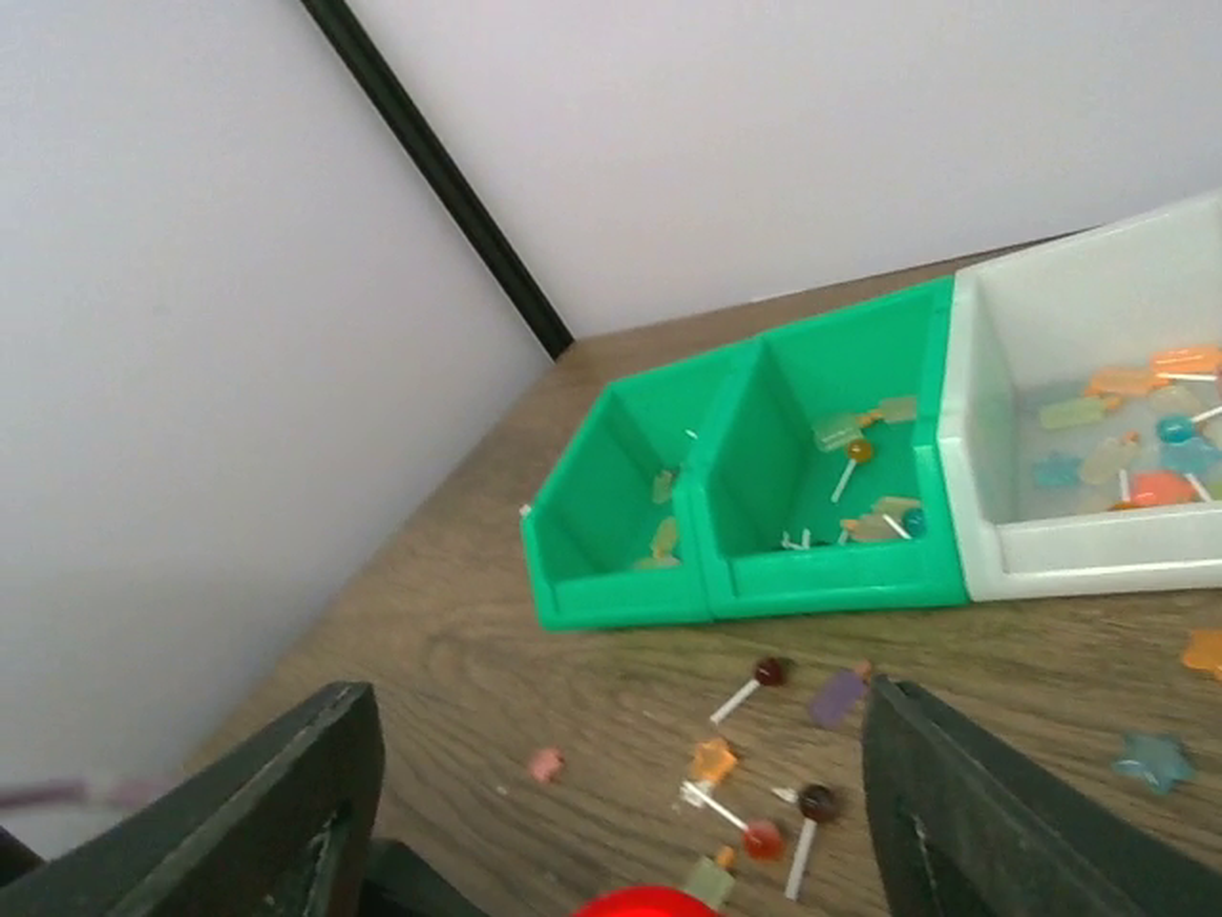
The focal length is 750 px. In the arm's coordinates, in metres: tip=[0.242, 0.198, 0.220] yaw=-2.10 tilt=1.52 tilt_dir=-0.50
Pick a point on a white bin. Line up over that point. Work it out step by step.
White bin: pixel (1062, 310)
Where the gripper would land: below the image
Offset right in the image ≈ 0.176 m
Offset up in the image ≈ 0.302 m
Image right, in the arm's axes = (cos(yaw), sin(yaw)) = (cos(-2.10), sin(-2.10)) = (-0.505, -0.863)
Image up, in the arm's axes = (-sin(yaw), cos(yaw)) = (0.863, -0.505)
Move = offset right * image right + offset up * image up = 0.176 * (-0.505, -0.863) + 0.302 * (0.863, -0.505) = (0.172, -0.304) m
New position = tip + move = (0.242, 0.198) + (0.172, -0.304) = (0.414, -0.106) m
Distance to move = sqrt(0.172^2 + (-0.304)^2) = 0.349 m
Lined up before the move (within 0.02 m)? 0.349 >= 0.02, so no
